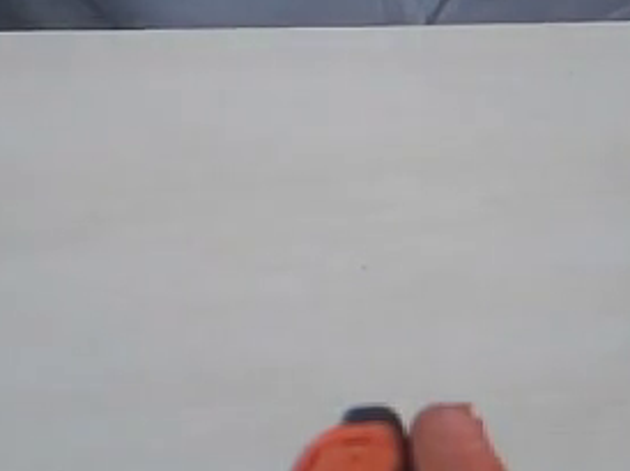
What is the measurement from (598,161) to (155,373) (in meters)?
0.25

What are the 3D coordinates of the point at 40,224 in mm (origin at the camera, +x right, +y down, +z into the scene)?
(-119, -5, 504)

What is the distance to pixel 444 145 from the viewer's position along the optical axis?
55.7 centimetres

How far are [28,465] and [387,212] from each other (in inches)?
7.68

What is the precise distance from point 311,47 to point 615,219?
23.8cm

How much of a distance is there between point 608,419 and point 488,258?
104 millimetres

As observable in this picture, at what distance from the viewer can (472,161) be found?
544 mm

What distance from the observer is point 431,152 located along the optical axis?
551mm

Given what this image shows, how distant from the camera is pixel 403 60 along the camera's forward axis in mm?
643

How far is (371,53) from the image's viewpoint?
0.65 m

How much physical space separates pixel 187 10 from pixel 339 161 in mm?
351

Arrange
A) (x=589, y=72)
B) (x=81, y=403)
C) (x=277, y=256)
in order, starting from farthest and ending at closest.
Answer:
(x=589, y=72), (x=277, y=256), (x=81, y=403)

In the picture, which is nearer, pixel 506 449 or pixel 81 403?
pixel 506 449

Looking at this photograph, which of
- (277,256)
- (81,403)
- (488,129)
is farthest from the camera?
(488,129)

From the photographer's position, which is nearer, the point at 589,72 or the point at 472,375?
the point at 472,375

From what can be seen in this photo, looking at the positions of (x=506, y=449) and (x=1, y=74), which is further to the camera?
(x=1, y=74)

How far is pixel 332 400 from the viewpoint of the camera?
0.40 meters

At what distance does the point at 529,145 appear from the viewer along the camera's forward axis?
1.825 ft

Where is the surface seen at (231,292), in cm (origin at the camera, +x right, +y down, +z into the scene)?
(-3.3, 2.3, 45.6)

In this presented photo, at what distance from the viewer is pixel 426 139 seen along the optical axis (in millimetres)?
562

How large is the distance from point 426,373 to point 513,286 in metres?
0.07

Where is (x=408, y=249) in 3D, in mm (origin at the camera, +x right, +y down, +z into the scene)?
(40, 6, 479)

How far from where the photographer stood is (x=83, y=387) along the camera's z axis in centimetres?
41.1
